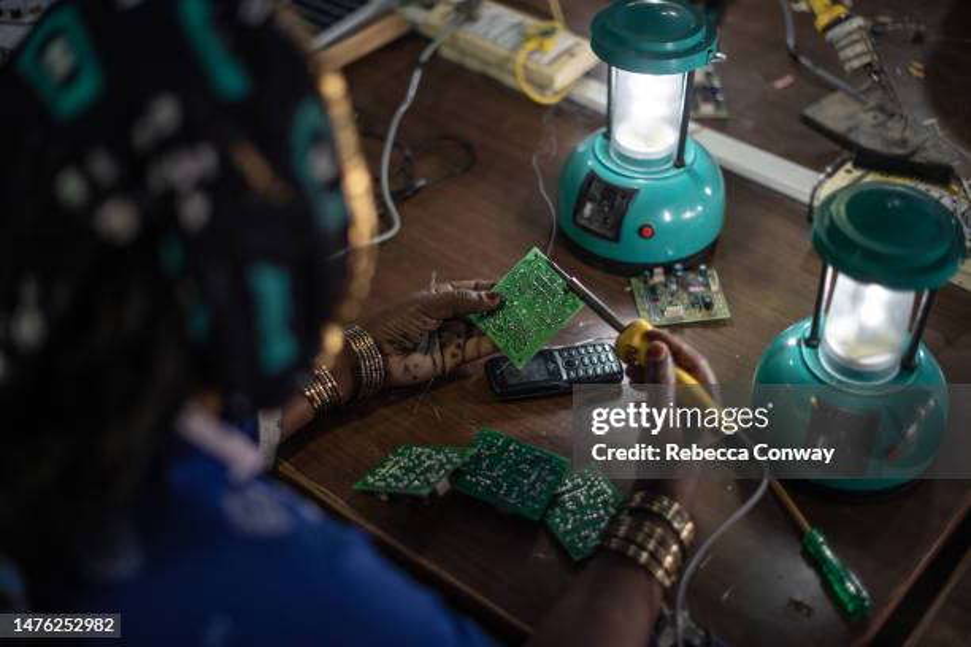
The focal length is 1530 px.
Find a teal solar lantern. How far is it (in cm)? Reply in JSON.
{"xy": [870, 335], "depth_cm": 112.6}
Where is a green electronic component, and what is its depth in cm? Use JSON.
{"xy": [529, 308], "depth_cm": 123.2}
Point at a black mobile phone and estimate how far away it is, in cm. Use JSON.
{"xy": [554, 371], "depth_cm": 122.4}
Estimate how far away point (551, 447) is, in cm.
119.1
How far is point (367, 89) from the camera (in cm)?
154.8
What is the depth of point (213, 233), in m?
0.84
